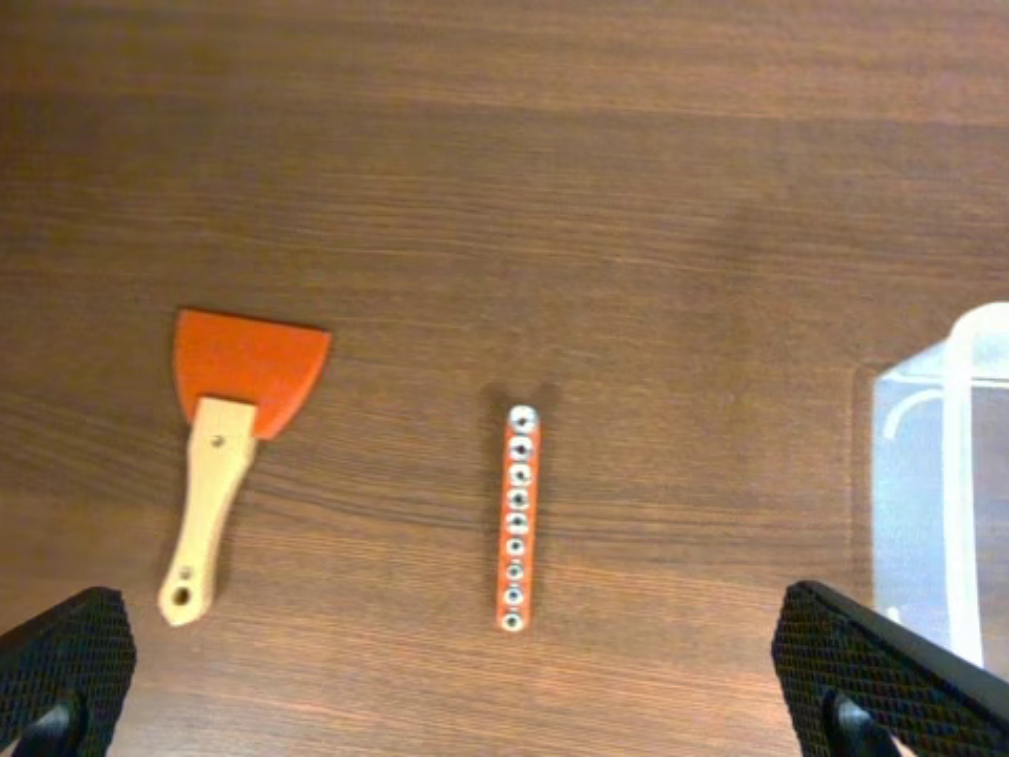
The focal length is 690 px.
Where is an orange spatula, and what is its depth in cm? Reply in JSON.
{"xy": [249, 360], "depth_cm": 41.2}
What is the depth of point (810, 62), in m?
0.42
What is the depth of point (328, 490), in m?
0.40
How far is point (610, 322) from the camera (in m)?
0.40
